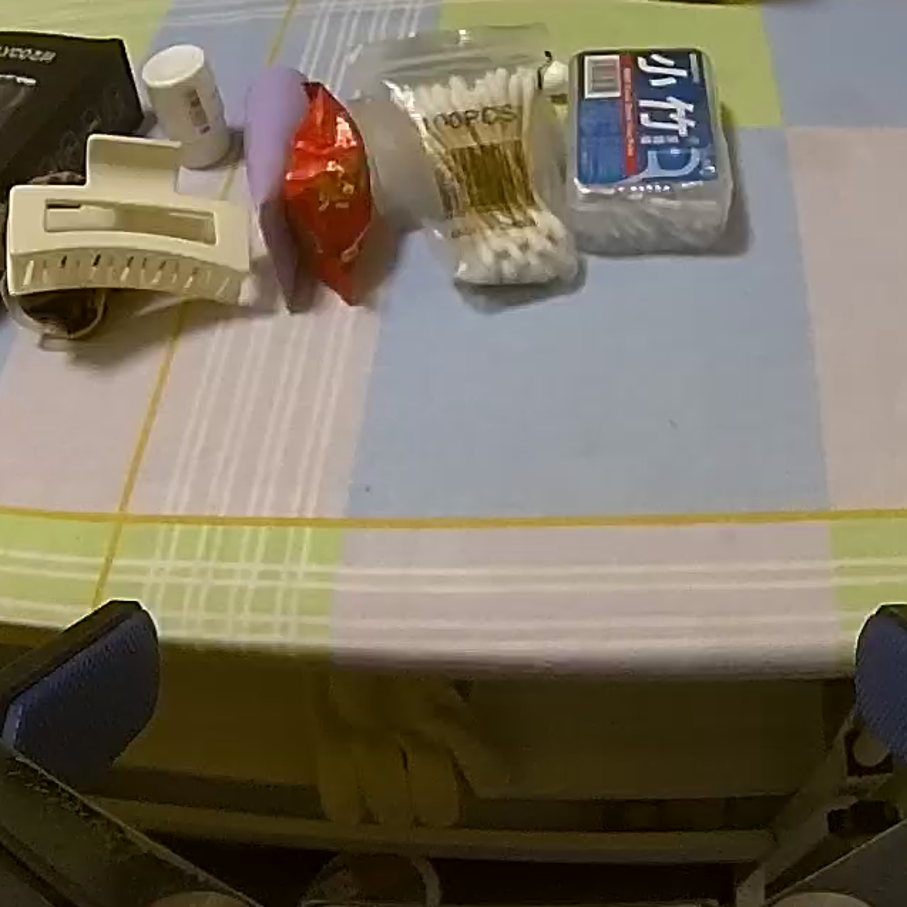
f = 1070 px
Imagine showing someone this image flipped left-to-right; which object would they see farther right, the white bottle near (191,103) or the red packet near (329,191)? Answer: The white bottle.
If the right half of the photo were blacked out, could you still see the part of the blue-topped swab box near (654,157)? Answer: No.
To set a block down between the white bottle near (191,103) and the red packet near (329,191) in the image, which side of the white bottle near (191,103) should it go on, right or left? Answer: Right.
